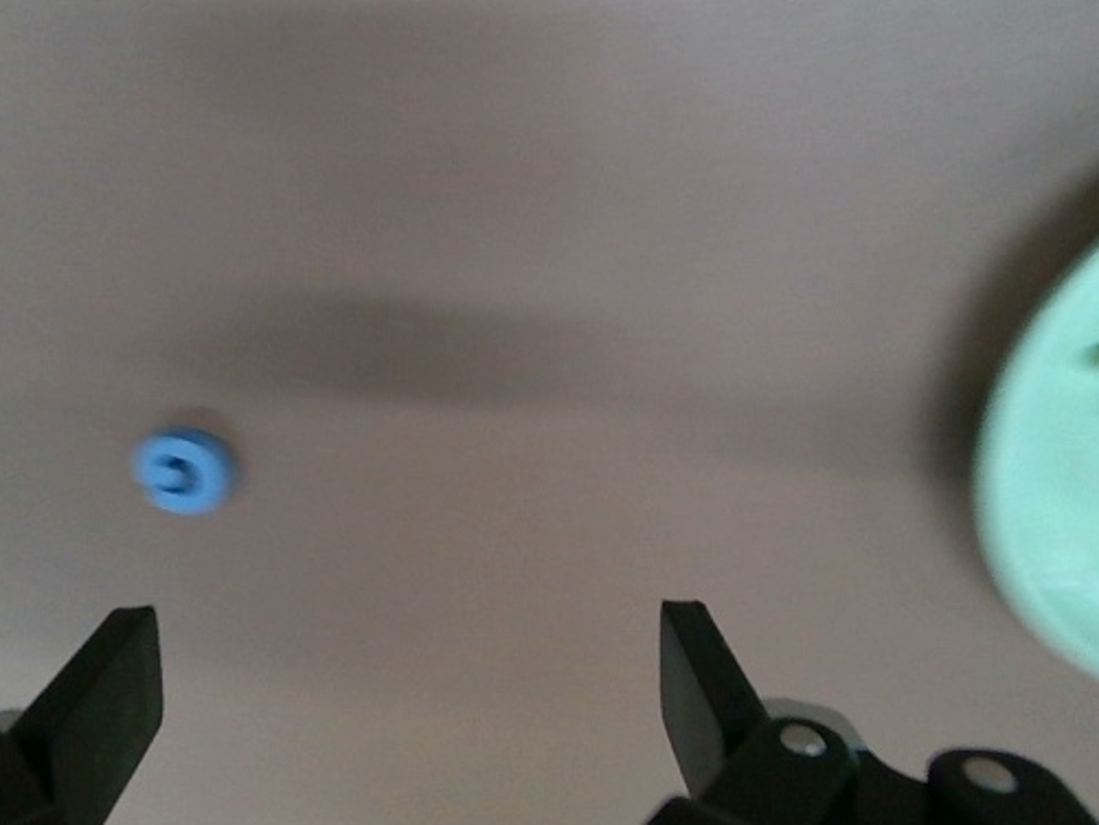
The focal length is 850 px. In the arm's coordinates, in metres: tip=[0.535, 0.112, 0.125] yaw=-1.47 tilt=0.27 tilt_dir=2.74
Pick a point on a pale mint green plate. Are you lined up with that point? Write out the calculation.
Pale mint green plate: at (1067, 468)
Spot straight below the gripper: (479, 357)
Error right in the picture ≈ 0.189 m
Error up in the picture ≈ -0.029 m
Picture right, in the arm's axes = (cos(yaw), sin(yaw)) = (cos(-1.47), sin(-1.47)) = (0.101, -0.995)
Picture up, in the arm's axes = (-sin(yaw), cos(yaw)) = (0.995, 0.101)
Move = error right · picture right + error up · picture up = 0.189 · (0.101, -0.995) + (-0.029) · (0.995, 0.101) = (-0.010, -0.191) m
New position = tip + move = (0.535, 0.112) + (-0.010, -0.191) = (0.525, -0.079) m
Distance to move = √((-0.010)² + (-0.191)²) = 0.191 m
Lined up (within 0.02 m)? 0.191 ≥ 0.02, so no
